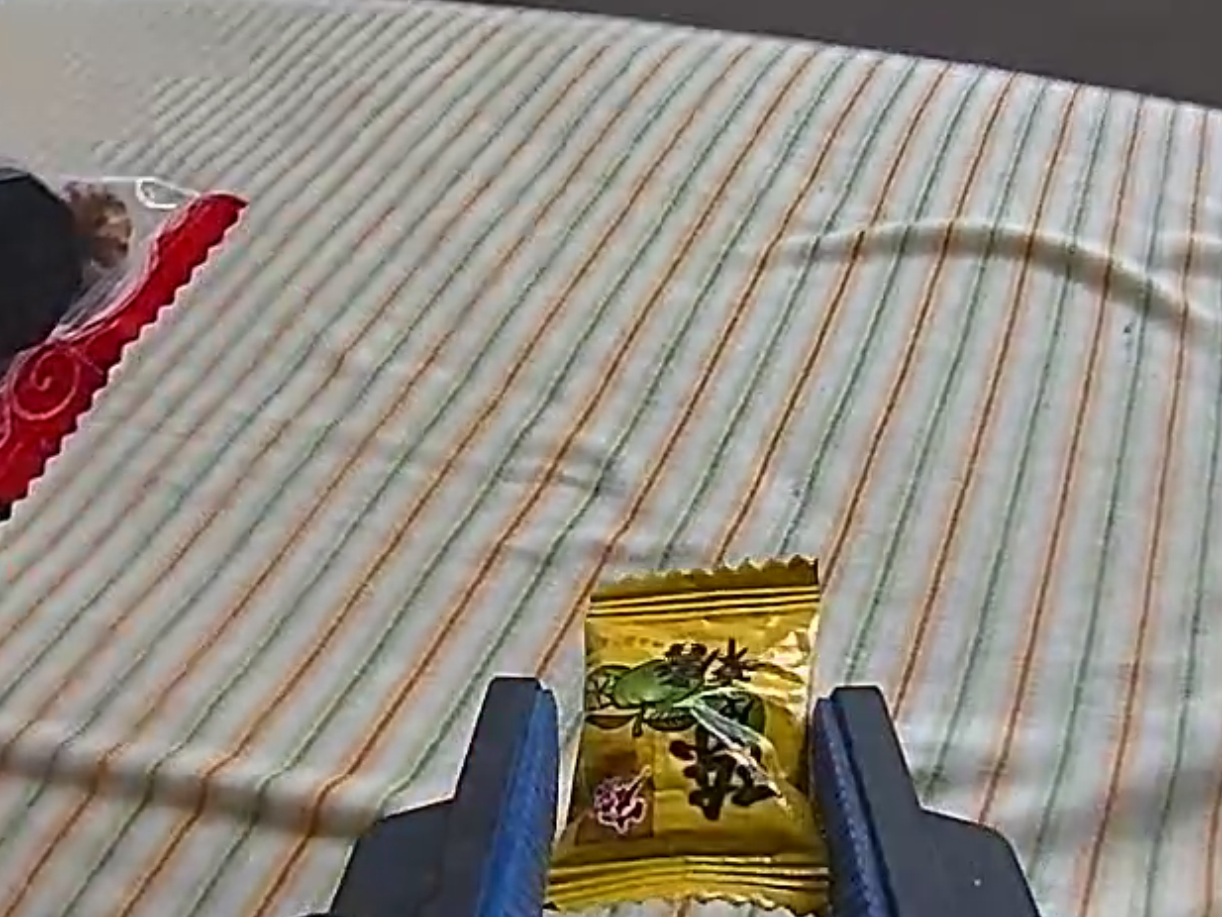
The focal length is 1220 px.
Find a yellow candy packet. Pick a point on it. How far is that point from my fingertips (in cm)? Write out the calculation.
Where the fingertips would meet: at (679, 747), depth ≈ 12.9 cm
Yellow candy packet: at (698, 735), depth ≈ 10.5 cm
Forward = object depth - fingertip depth = 10.5 - 12.9 = -2.4 cm
Right of the fingertips ≈ 0.1 cm
Down from the fingertips ≈ -0.8 cm
Total distance = √(forward² + right² + down²) = √((-2.4)² + 0.1² + (-0.8)²) = 2.5 cm
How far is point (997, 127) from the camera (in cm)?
30.5
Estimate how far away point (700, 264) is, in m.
0.27
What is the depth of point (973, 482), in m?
0.22
